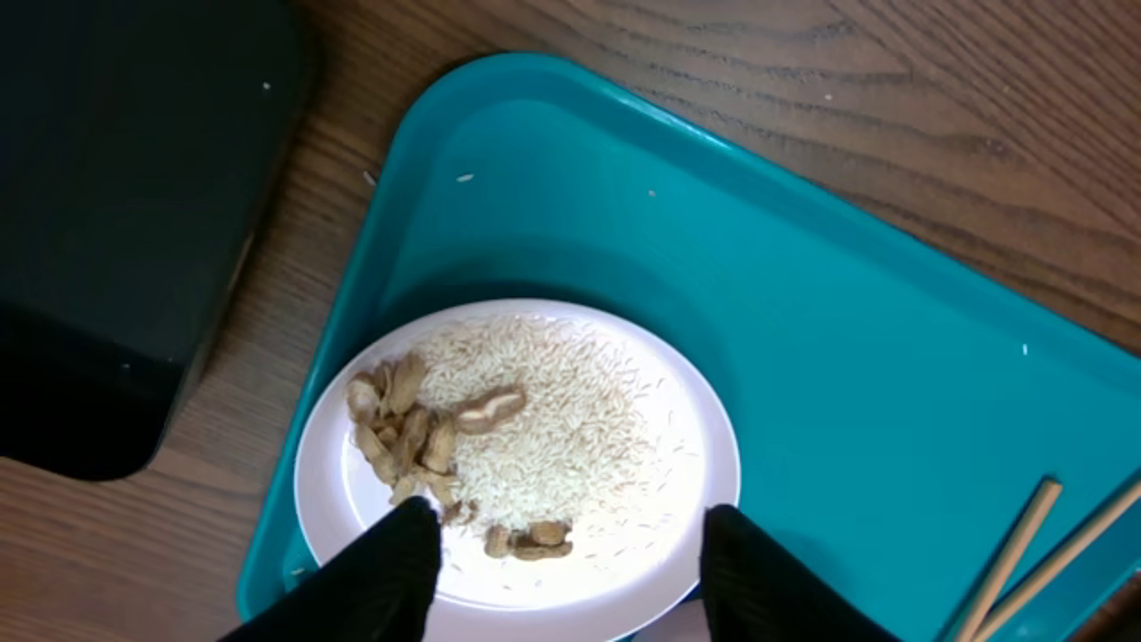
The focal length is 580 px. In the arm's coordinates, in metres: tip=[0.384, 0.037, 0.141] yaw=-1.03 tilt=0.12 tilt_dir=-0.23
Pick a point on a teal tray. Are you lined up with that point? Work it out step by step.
Teal tray: at (917, 393)
Where the gripper would land: (539, 279)
Gap right in the picture ≈ 0.169 m
Gap up in the picture ≈ -0.056 m
Picture right, in the arm's axes = (cos(yaw), sin(yaw)) = (cos(-1.03), sin(-1.03)) = (0.515, -0.857)
Picture up, in the arm's axes = (-sin(yaw), cos(yaw)) = (0.857, 0.515)
Move = gap right · picture right + gap up · picture up = 0.169 · (0.515, -0.857) + (-0.056) · (0.857, 0.515) = (0.039, -0.174) m
Target = tip + move = (0.384, 0.037) + (0.039, -0.174) = (0.423, -0.137) m
Distance to move = √(0.039² + (-0.174)²) = 0.178 m
Lined up (within 0.02 m)? 0.178 ≥ 0.02, so no
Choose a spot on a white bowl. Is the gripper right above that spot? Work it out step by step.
White bowl: at (567, 609)
Where the gripper would land: (539, 279)
Gap right in the picture ≈ 0.011 m
Gap up in the picture ≈ -0.168 m
Picture right, in the arm's axes = (cos(yaw), sin(yaw)) = (cos(-1.03), sin(-1.03)) = (0.515, -0.857)
Picture up, in the arm's axes = (-sin(yaw), cos(yaw)) = (0.857, 0.515)
Move = gap right · picture right + gap up · picture up = 0.011 · (0.515, -0.857) + (-0.168) · (0.857, 0.515) = (-0.138, -0.096) m
Target = tip + move = (0.384, 0.037) + (-0.138, -0.096) = (0.246, -0.059) m
Distance to move = √((-0.138)² + (-0.096)²) = 0.168 m
Lined up (within 0.02 m)? 0.168 ≥ 0.02, so no
